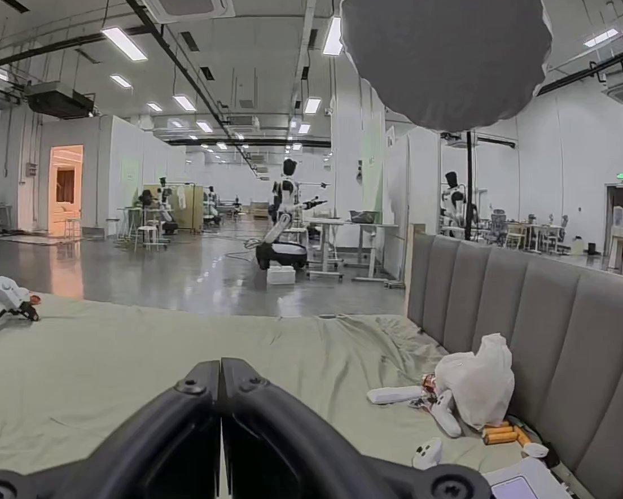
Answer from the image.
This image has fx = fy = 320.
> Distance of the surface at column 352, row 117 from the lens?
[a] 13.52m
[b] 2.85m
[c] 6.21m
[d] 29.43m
[c] 6.21m
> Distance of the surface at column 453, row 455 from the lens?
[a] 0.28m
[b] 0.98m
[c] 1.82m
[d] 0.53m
[d] 0.53m
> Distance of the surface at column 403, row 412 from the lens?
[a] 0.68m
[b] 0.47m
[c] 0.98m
[a] 0.68m
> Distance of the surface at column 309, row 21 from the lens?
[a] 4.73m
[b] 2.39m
[a] 4.73m
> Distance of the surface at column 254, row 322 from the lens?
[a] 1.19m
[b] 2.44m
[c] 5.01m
[a] 1.19m
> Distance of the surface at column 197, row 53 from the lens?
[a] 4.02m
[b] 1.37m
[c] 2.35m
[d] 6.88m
[d] 6.88m
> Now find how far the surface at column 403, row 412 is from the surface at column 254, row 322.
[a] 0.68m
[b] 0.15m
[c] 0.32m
[a] 0.68m
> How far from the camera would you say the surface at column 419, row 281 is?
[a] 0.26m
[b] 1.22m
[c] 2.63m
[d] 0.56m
[b] 1.22m
